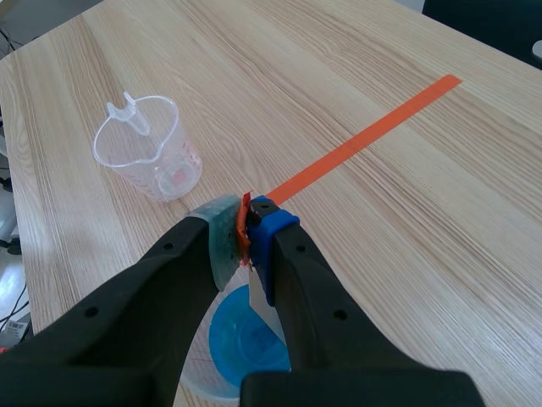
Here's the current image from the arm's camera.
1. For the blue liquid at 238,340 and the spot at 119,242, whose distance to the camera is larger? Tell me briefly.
Looks like the spot at 119,242.
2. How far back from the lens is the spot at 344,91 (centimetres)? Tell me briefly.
About 40.7 cm from the camera.
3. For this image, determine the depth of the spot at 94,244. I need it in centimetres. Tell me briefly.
37.8 cm or so.
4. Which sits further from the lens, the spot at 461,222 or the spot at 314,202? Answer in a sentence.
I think the spot at 314,202.
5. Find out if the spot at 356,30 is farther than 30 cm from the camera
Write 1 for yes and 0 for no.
1
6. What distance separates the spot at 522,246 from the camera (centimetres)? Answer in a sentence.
It's 27.3 cm away.
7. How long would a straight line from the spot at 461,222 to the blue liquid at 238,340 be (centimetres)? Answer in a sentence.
That's roughly 22.0 cm.
